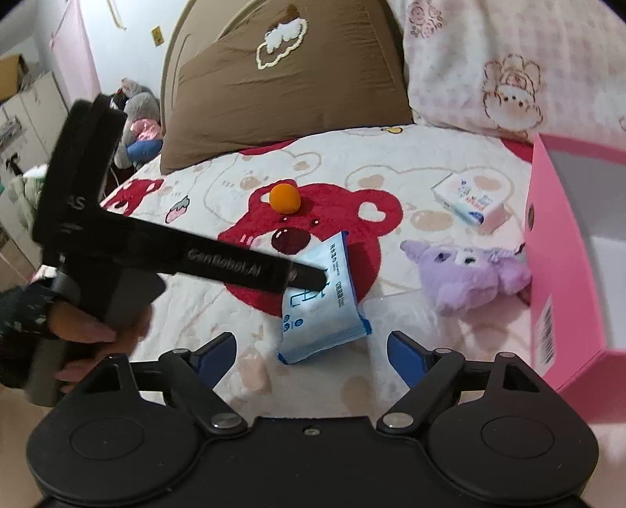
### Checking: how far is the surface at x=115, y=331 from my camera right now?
Approx. 5.3 inches

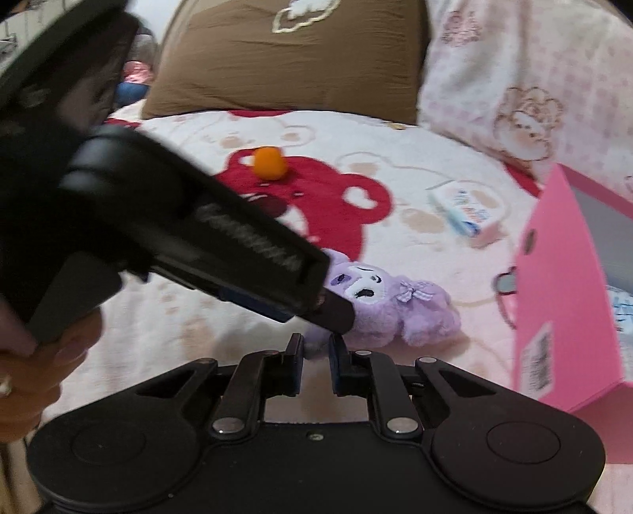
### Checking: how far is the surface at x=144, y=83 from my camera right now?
Approx. 32.9 inches

